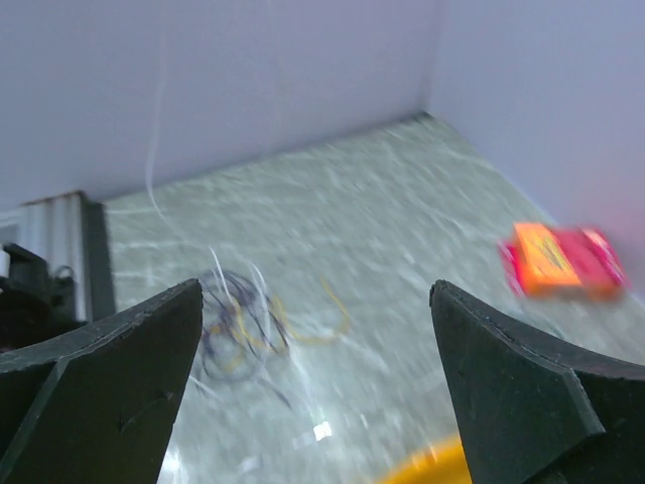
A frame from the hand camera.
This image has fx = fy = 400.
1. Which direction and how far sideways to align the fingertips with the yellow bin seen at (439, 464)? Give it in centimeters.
Something like 11.3 cm right.
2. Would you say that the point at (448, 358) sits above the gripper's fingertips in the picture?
No.
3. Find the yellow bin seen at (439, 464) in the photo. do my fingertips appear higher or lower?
In the photo, the fingertips appear higher than the yellow bin seen at (439, 464).
